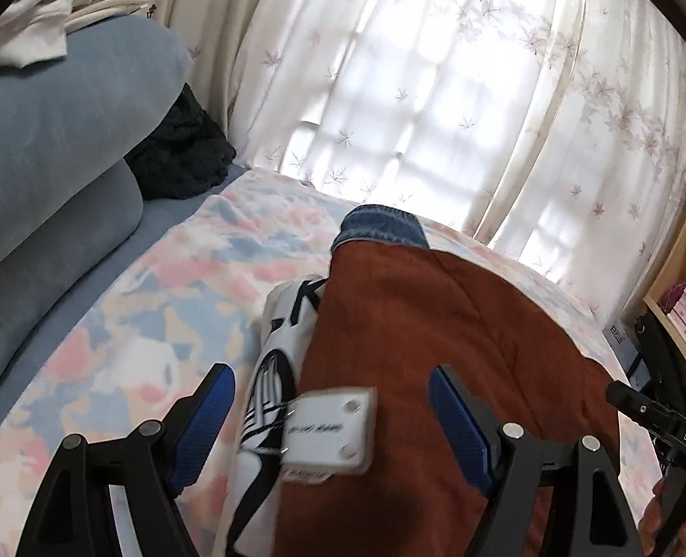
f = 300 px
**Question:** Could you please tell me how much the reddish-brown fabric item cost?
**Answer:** Sorry, the photo can't show its price.

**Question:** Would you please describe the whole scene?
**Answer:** A reddish-brown fabric item is in front of the camera, with denim and black-and-white patterned fabric behind it, on a surface covered in a pastel patterned cloth. Black gripper parts with blue pads reach in from the bottom of the view. In the background, light comes through pale curtains with a leaf or flower pattern, and there is grey-blue cushioned furniture on the left.

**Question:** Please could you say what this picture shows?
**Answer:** It shows black grippers with blue pads near some fabric items on a pastel patterned cloth, in a room with bright curtained windows.

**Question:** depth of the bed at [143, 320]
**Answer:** About 36.3 centimeters.

